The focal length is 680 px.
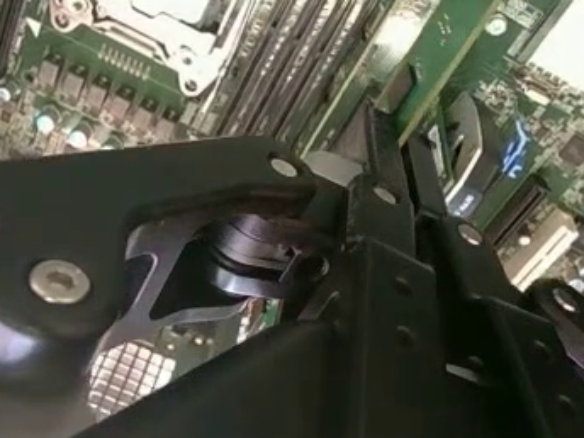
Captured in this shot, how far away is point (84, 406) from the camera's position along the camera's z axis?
7.8 centimetres

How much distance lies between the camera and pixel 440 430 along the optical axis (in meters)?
0.074

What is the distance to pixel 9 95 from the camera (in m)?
0.285

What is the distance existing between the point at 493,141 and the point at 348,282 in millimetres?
138

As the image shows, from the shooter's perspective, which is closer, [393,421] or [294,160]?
[393,421]

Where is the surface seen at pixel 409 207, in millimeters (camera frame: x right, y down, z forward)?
(23, -2, 128)

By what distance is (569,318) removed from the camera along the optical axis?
11.6cm

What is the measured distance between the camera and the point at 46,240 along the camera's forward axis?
0.265 ft

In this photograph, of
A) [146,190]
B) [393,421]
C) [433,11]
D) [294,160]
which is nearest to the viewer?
[393,421]

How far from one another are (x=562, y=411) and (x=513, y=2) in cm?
19.7

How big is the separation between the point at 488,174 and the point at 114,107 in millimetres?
158

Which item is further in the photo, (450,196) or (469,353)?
(450,196)

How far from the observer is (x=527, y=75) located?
0.258m

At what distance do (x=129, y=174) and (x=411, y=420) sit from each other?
0.052 metres

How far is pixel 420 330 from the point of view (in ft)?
0.289

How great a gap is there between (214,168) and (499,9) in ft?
0.583

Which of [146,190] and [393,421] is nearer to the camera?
[393,421]

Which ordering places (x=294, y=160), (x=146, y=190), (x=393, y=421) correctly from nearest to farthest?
(x=393, y=421) < (x=146, y=190) < (x=294, y=160)

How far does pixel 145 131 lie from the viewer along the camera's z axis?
295 millimetres

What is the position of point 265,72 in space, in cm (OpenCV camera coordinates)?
(-1.0, -5.9, 27.0)

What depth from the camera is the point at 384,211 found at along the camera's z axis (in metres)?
0.123

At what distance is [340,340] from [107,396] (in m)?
0.239

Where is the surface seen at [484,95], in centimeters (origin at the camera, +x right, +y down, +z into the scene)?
(7.8, -5.0, 26.6)
